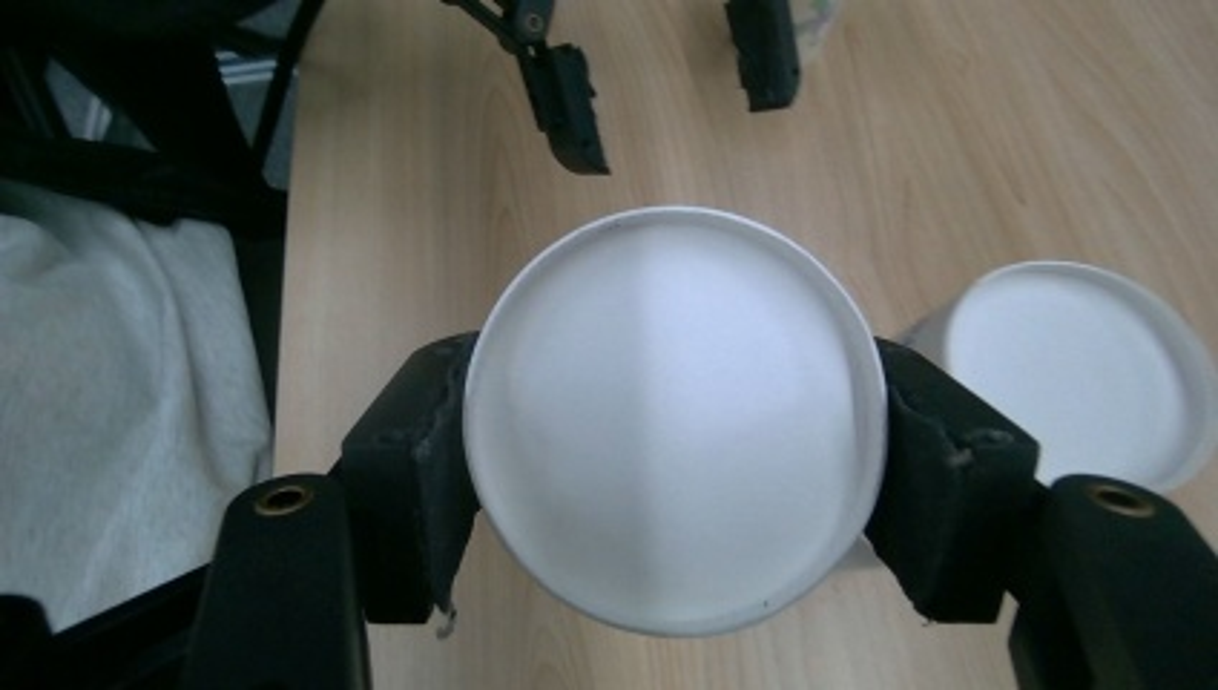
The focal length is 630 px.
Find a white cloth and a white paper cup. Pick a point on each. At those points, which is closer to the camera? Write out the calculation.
White cloth: pixel (133, 403), depth ≈ 31.2 cm
White paper cup: pixel (679, 432), depth ≈ 8.2 cm
Comparison: 8.2 < 31.2
Answer: white paper cup
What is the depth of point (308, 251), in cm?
35.1
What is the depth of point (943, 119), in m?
0.36
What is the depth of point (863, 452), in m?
0.08
